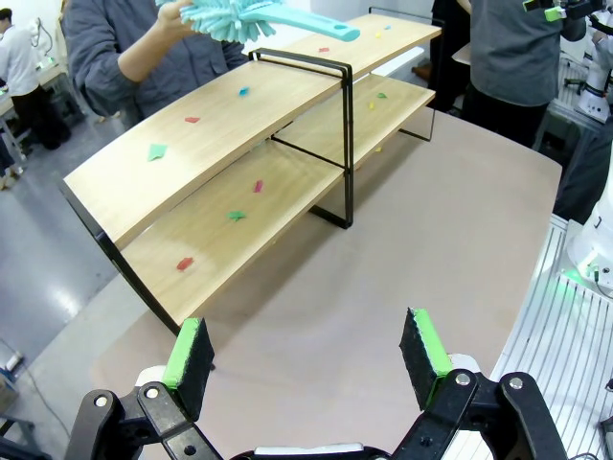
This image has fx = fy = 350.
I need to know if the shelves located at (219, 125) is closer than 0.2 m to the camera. no
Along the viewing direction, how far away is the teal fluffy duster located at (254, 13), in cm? 35.2 cm
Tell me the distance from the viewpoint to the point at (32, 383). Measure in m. 1.317 m
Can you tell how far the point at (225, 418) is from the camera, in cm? 50.3 cm
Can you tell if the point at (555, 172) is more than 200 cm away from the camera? no
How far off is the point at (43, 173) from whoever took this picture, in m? 2.561 m
